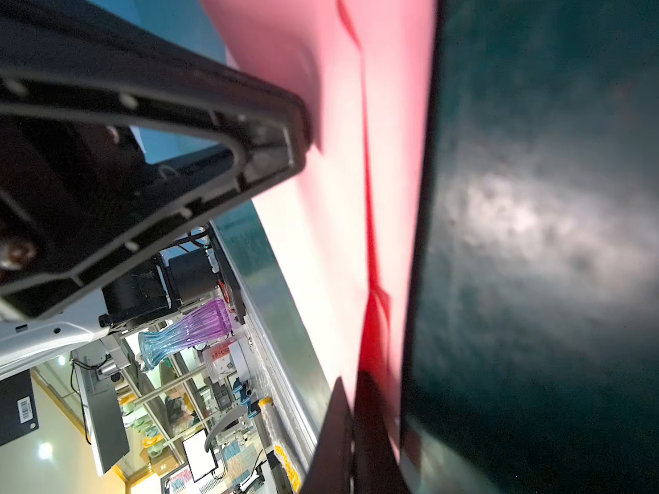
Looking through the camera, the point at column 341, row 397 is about 84 mm away.
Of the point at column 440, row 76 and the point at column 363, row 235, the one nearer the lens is the point at column 440, row 76.
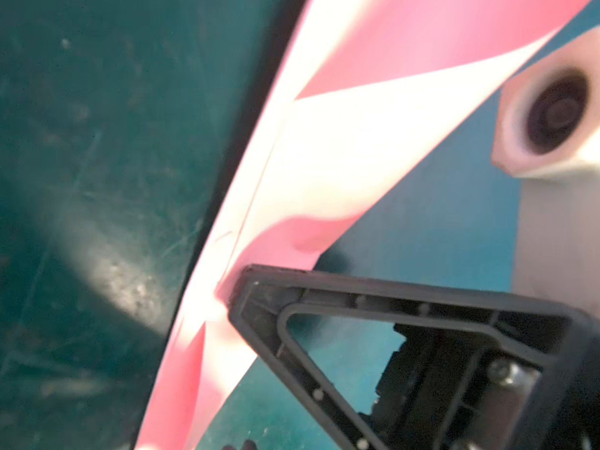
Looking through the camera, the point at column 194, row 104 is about 68 mm away.
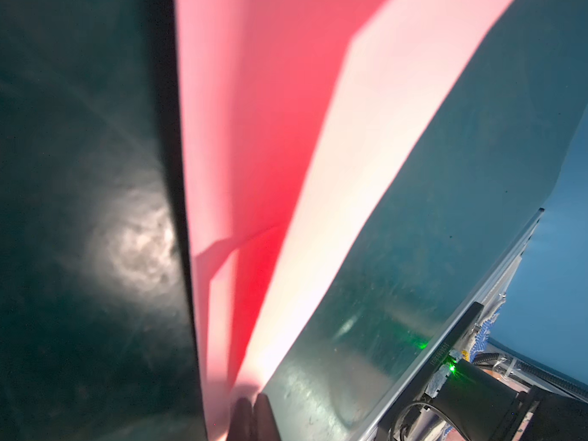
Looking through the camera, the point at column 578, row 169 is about 393 mm away.
